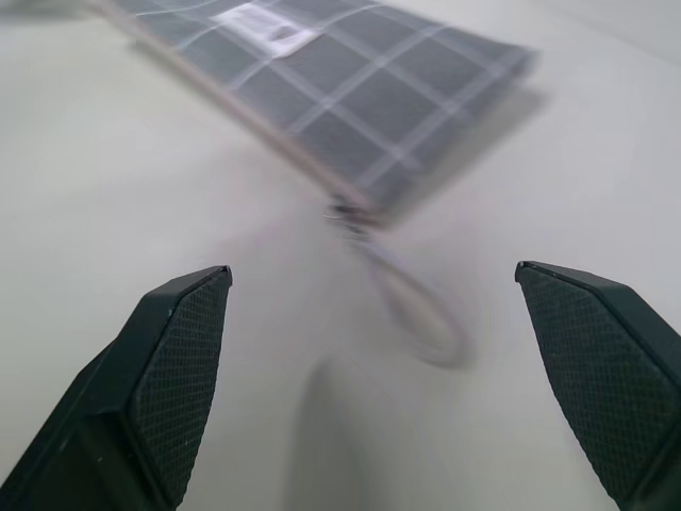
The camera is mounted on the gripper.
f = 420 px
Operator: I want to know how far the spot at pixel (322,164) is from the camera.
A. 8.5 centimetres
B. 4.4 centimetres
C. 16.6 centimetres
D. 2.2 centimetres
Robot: C
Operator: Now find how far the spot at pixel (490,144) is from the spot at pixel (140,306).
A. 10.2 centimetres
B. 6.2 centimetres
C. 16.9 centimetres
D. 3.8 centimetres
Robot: C
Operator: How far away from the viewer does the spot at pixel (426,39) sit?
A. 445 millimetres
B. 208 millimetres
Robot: B
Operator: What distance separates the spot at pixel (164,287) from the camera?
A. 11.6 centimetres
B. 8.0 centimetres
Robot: B
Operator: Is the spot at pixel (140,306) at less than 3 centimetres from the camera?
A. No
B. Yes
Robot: A
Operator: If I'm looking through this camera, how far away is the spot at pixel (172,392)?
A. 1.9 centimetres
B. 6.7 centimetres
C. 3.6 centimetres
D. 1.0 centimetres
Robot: B
